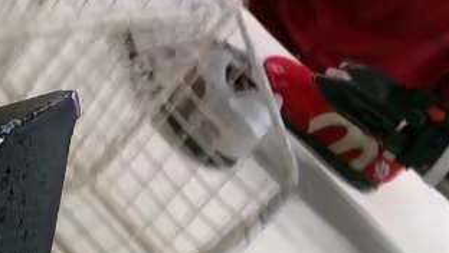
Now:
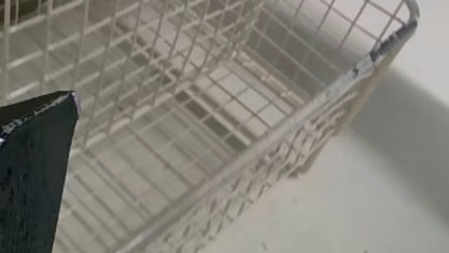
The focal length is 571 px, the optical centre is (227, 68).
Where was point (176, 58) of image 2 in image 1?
hidden
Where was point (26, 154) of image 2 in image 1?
on the gripper
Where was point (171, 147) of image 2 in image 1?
out of view
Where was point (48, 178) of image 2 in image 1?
on the gripper
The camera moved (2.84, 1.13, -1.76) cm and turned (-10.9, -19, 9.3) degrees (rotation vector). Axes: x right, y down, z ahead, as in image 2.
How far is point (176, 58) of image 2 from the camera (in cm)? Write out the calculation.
Match in image 1: hidden, so can't triangulate
Estimated depth ~ 30.0 cm
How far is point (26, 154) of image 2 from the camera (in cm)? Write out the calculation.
Match in image 1: it moves with the camera, so can't triangulate
Estimated depth ~ 7.8 cm
